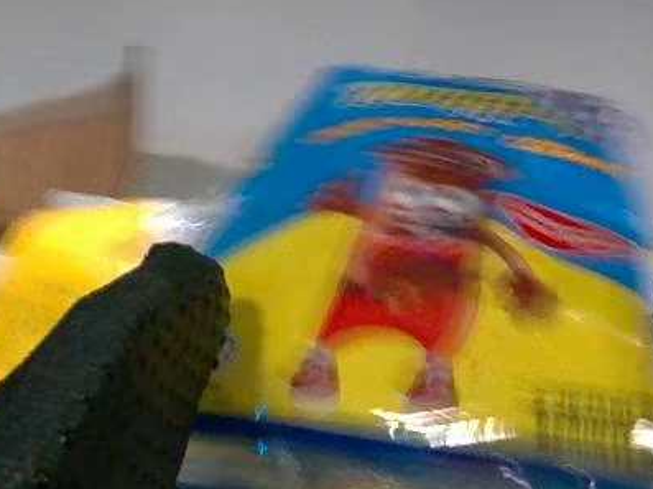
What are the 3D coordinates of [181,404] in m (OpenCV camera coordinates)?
(-0.018, 0.020, 0.088)

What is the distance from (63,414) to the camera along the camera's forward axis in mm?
63

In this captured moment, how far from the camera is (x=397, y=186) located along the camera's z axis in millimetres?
148

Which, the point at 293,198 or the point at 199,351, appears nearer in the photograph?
the point at 199,351

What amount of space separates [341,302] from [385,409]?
0.074 feet

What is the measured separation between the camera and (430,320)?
11.6 centimetres

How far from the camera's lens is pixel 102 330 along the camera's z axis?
74mm

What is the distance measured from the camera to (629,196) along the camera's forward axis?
156 millimetres

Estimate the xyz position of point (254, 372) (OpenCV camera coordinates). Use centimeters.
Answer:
(-1.1, 2.1, 11.0)

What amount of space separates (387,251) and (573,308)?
36 millimetres

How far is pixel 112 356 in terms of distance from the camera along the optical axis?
2.73 inches

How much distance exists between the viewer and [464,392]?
0.106m

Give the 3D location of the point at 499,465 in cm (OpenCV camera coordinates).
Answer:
(2.6, 3.3, 10.0)

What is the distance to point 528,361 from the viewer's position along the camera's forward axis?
109mm

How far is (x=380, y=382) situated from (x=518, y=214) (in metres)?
0.053

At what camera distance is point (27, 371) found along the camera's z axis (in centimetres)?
6.9

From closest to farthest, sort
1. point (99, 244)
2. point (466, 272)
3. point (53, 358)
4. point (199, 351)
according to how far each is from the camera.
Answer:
point (53, 358), point (199, 351), point (466, 272), point (99, 244)

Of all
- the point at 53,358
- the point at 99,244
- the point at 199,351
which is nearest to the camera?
the point at 53,358

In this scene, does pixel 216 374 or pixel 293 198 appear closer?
pixel 216 374

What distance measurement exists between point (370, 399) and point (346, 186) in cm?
5.7

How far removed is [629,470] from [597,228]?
0.056m

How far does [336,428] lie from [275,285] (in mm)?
31

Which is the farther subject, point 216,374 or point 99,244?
point 99,244
